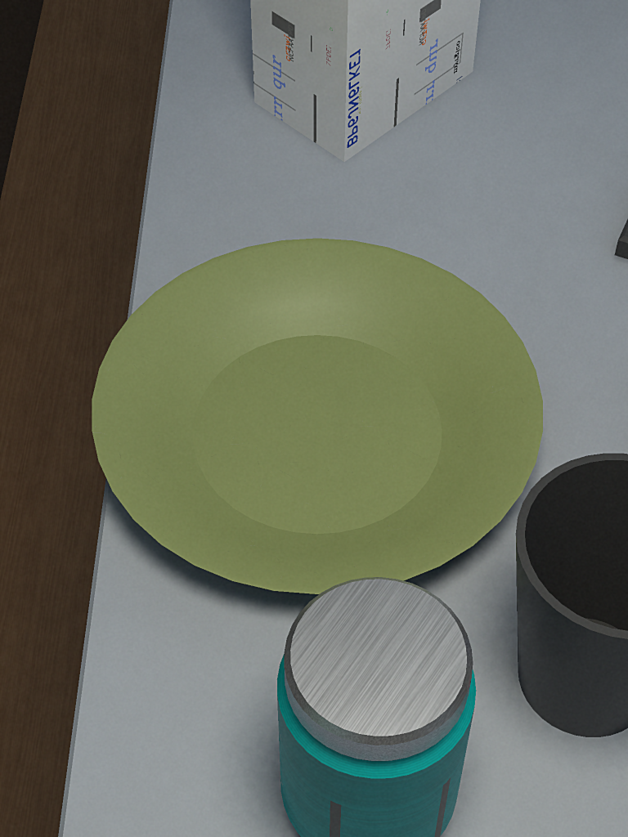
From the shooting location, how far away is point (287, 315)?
663 millimetres

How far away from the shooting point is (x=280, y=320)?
0.662 meters

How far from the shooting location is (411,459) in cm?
61.9

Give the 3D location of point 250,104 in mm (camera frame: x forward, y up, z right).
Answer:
(764, 163, -33)

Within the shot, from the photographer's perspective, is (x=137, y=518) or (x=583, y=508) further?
(x=137, y=518)

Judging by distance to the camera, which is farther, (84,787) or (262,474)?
(262,474)

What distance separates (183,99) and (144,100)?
4.154 ft

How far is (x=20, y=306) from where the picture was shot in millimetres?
1764

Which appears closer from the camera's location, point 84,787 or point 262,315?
point 84,787

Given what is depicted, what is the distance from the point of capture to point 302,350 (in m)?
0.656

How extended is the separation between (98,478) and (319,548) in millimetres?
1050

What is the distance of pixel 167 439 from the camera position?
62.0 centimetres

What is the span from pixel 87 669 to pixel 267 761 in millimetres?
79

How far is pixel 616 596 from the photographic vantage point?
559 millimetres

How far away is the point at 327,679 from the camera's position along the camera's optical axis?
449mm

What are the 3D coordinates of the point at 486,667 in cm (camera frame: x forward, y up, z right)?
(56.4, -9.5, 6.6)

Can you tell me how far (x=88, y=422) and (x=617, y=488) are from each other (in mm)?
1194
